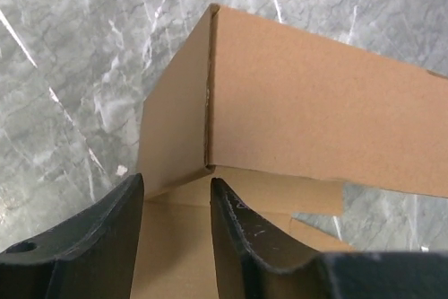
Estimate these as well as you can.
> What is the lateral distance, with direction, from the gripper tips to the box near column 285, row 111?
Roughly 3.9 cm right.
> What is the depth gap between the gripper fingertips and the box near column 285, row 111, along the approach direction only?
0.6 cm forward.
